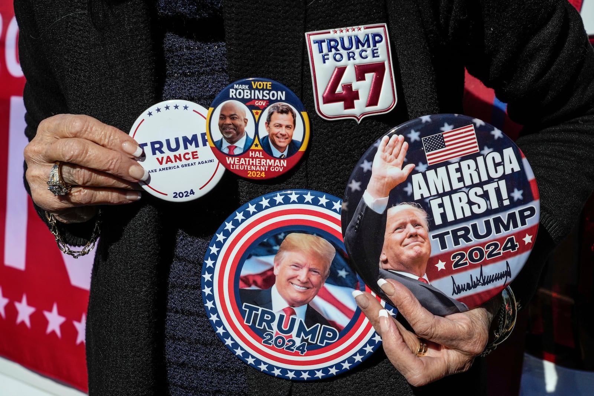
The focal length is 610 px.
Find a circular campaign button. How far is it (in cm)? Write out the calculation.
Position in the image: (442, 212)
Edge pixels: (346, 244), (534, 182)
Size in pixels = sqrt((534 - 346)^2 + (244 - 182)^2) = 198 px
Physical size: about 14.6 cm
Distance from the camera = focal length * physical size / size in pixels = 610 * 14.6 / 198 = 45.0 cm
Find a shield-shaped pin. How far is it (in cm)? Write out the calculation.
Position in the image: (352, 72)
Edge pixels: (342, 28), (360, 120)
Size in pixels = sqrt((360 - 342)^2 + (120 - 28)^2) = 94 px
Physical size: about 7.0 cm
Distance from the camera = focal length * physical size / size in pixels = 610 * 7.0 / 94 = 45.4 cm
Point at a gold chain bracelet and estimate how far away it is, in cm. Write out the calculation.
Position in the image: (64, 244)
Edge pixels: (49, 229), (95, 242)
Size in pixels = sqrt((95 - 49)^2 + (242 - 229)^2) = 48 px
Physical size: about 4.4 cm
Distance from the camera = focal length * physical size / size in pixels = 610 * 4.4 / 48 = 55.9 cm
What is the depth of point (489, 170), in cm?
44.9
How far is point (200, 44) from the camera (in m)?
0.491
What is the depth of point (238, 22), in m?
0.450
